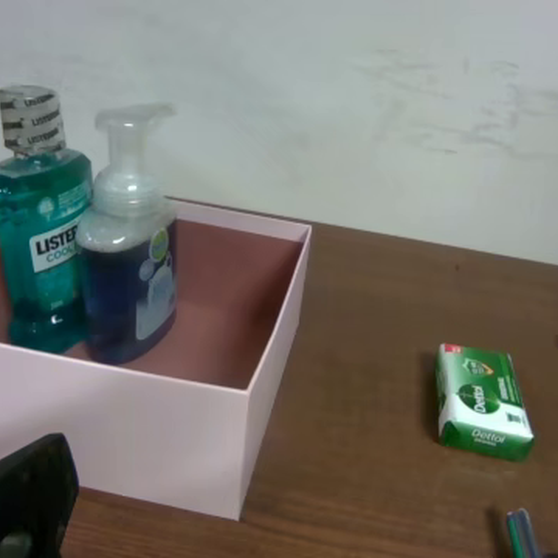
To shift a zoomed-in viewing window from the blue bottle @ (126, 234) over to the teal mouthwash bottle @ (36, 185), would the window move right or left?
Left
If the image is turned a quarter turn counterclockwise, does the teal mouthwash bottle @ (36, 185) end up lower or higher than the blue bottle @ (126, 234)?
Lower
